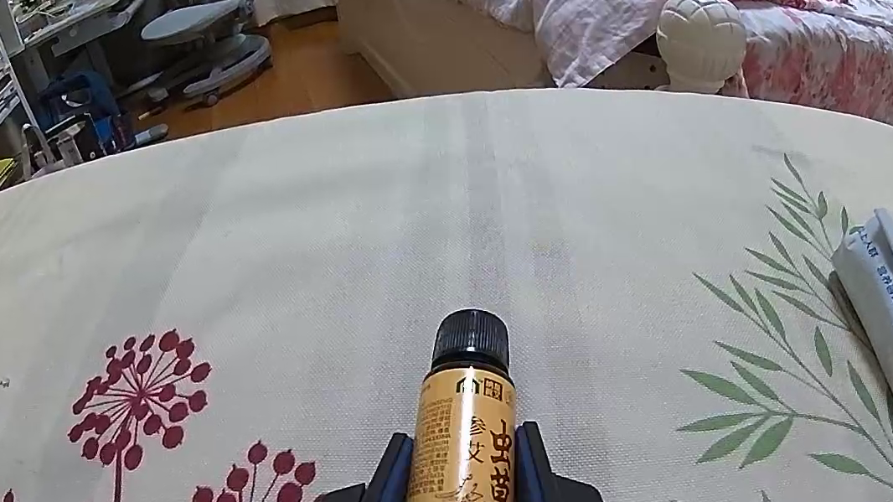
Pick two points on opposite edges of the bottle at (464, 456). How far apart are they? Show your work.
True size ~ 2.1 cm
Edges: (413, 452), (513, 460)
Apparent size = sqrt((513 - 413)**2 + (460 - 452)**2) = 100 px
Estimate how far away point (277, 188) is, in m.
0.207
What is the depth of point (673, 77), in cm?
44.0
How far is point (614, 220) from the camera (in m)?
0.179
